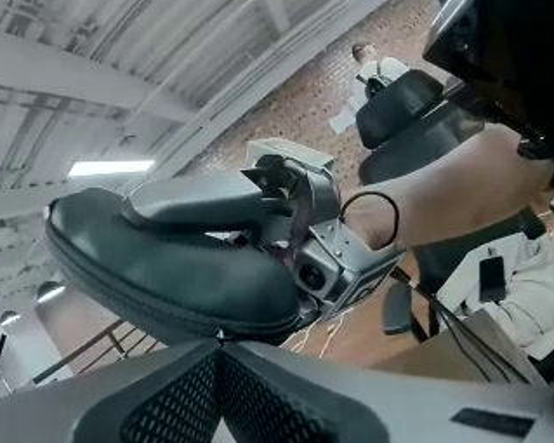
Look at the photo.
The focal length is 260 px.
how much behind the spot at <402, 79> is the spot at <349, 330>
[m] About 1.28 m
Please report the distance between the lens and the spot at <158, 39>. [m] About 1.97 m
Is the spot at <39, 106> set back farther from the camera than the spot at <296, 35>? True or false? False
